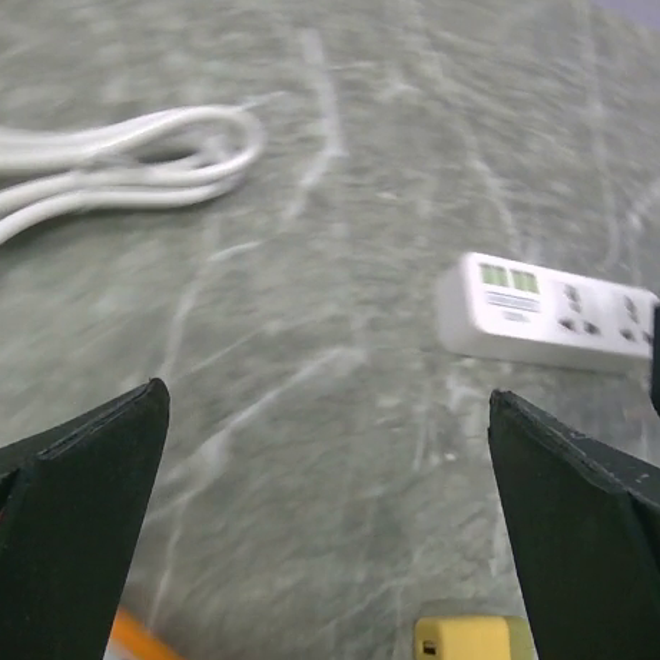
If the white power strip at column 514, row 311 were pushed to the right in the image, would it end up nearer the photo's centre?
no

Is the white power strip lost if only the left half of the frame is kept?
yes

Which way, right or left, would I slide the gripper in a photo edit to move it away from the yellow plug?
left

Which side edge of the image, left or right, would the yellow plug reach if pushed sideways along the longest route out?
left

